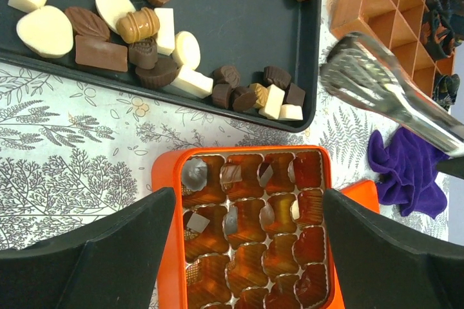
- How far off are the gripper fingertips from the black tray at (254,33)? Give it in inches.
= 9.5
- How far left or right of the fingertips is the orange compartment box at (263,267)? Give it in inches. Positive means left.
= -0.5
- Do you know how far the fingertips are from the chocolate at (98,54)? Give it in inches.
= 6.4
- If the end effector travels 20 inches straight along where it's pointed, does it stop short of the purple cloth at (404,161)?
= no
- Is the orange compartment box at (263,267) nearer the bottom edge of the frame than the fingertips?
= yes
